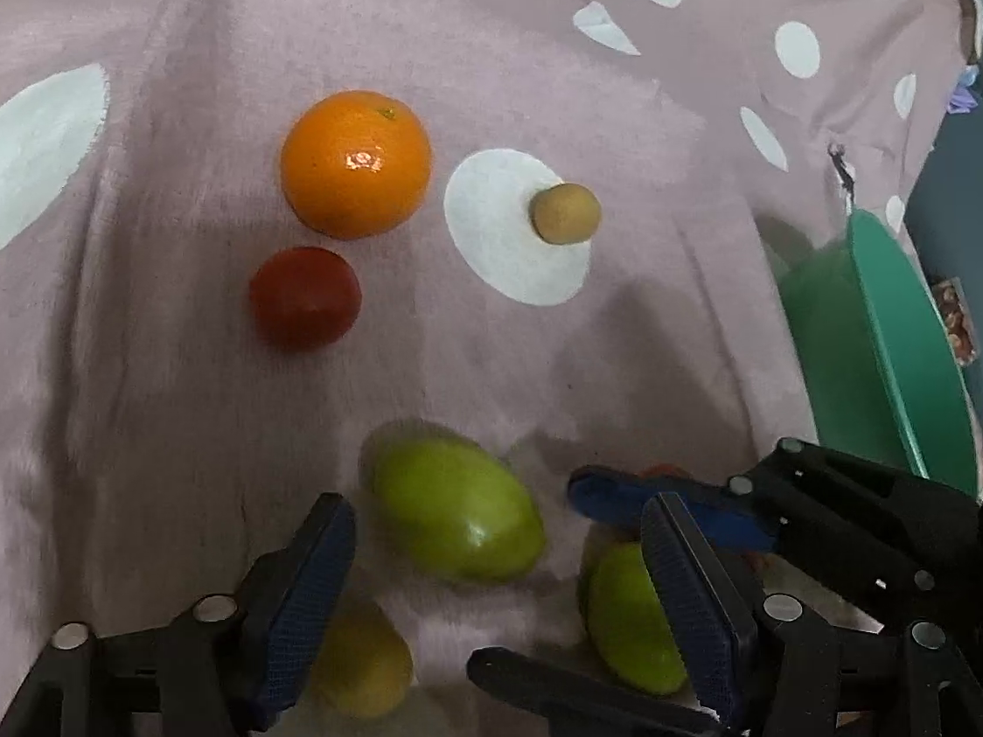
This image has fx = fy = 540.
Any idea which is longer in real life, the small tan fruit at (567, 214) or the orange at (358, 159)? the orange
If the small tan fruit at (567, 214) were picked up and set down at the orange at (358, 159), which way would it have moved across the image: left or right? left
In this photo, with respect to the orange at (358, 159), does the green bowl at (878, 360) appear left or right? right
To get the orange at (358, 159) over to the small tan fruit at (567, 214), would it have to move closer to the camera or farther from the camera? farther
